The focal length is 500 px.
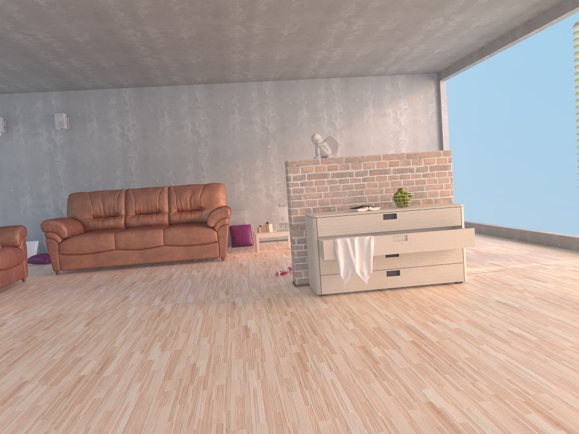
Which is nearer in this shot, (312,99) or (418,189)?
(418,189)

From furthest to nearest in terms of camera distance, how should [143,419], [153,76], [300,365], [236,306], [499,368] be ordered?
[153,76] > [236,306] > [300,365] > [499,368] > [143,419]

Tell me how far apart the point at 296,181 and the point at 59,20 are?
103 inches

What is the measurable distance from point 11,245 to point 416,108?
598 cm

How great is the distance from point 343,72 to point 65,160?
4.33 metres

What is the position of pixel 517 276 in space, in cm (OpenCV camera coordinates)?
(183, 47, 402)

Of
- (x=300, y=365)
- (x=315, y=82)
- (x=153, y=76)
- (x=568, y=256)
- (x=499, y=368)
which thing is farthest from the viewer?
(x=315, y=82)

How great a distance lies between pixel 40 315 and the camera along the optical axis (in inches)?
150

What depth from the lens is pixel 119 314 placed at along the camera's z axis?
144 inches

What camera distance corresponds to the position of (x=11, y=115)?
7.32 m

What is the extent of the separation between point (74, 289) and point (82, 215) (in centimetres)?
192

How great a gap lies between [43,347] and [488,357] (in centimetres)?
245

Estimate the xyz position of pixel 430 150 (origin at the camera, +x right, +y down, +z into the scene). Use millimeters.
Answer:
(2250, -1064, 8029)

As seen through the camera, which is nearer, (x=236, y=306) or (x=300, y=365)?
(x=300, y=365)

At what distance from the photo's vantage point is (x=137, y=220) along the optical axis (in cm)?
646

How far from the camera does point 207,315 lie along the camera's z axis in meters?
3.44

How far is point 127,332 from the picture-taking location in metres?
3.15

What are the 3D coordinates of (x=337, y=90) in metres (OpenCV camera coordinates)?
(0.75, -1.97, 7.81)

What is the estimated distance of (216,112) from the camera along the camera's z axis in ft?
25.0

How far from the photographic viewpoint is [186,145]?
761 centimetres

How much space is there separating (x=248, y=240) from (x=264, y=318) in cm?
420

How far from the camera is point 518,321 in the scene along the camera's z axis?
2.80 m

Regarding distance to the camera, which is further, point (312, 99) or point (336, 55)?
point (312, 99)
